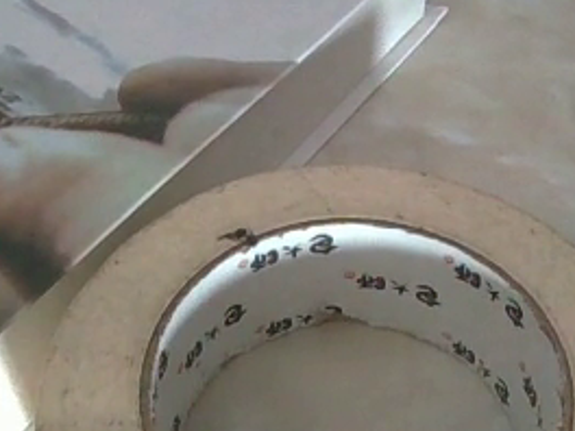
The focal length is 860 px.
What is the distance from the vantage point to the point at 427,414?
0.193m

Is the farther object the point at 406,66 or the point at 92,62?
the point at 406,66

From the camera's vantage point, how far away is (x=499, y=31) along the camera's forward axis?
30.3 cm

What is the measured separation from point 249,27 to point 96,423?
12.0cm

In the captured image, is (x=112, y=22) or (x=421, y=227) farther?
(x=112, y=22)

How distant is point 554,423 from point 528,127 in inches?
4.96

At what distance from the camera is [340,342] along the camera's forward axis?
20.7 centimetres

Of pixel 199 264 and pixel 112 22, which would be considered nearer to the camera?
pixel 199 264

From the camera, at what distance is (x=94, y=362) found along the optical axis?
0.526 feet

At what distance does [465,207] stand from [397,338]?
0.128 ft

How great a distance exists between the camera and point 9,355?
0.169m

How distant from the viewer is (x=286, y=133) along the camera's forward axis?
0.238 metres

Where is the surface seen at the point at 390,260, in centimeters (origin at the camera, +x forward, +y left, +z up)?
(19.1, -2.3, -1.0)

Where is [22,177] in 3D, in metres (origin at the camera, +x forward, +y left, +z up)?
(0.192, 0.057, 0.008)

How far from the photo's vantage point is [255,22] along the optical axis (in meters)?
0.234

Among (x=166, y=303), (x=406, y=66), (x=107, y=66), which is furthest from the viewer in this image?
(x=406, y=66)

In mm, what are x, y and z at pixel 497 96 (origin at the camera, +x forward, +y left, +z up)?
(276, -69, 39)

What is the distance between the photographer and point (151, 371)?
0.161m

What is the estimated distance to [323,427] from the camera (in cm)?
19.2

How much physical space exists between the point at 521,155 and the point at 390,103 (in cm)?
4.6

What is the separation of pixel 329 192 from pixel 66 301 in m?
0.060

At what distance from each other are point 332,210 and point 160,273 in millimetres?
40

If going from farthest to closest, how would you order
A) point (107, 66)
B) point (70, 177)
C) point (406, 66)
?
1. point (406, 66)
2. point (107, 66)
3. point (70, 177)
